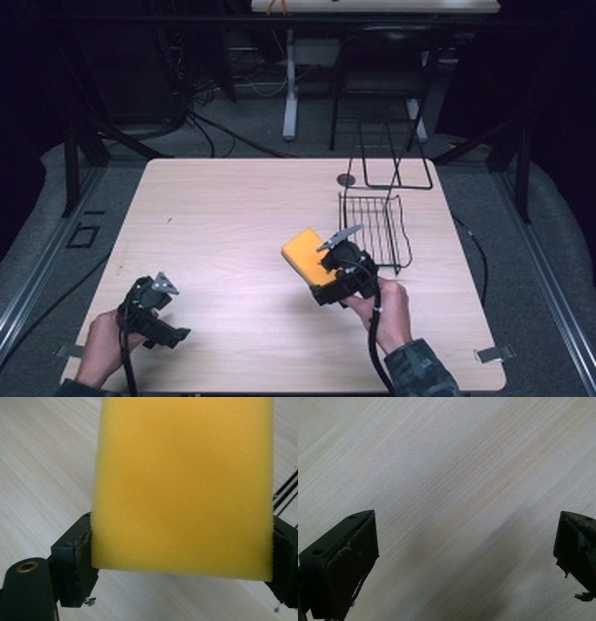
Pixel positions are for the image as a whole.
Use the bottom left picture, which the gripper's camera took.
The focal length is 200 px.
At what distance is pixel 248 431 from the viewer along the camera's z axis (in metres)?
0.071

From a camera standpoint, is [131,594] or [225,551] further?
[131,594]

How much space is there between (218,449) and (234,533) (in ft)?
0.102

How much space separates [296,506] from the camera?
20.9 cm

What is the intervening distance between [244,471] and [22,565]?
82 mm

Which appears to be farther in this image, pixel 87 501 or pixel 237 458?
pixel 87 501

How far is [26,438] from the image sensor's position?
0.240m

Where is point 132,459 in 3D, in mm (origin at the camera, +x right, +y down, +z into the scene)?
(-6, -18, 75)

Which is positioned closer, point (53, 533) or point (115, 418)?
point (115, 418)

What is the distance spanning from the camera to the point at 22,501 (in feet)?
0.724

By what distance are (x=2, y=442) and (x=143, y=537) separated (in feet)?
0.823

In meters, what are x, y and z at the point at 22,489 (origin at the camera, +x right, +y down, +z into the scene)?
(-0.137, -0.021, 0.224)

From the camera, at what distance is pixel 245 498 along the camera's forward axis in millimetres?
71

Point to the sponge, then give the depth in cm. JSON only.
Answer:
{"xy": [184, 483], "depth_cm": 7.3}

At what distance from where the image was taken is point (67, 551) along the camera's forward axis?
0.067 metres

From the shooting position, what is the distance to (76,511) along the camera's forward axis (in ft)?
0.713

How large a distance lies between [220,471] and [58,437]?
0.737 ft

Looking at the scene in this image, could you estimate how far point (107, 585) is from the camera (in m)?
0.196
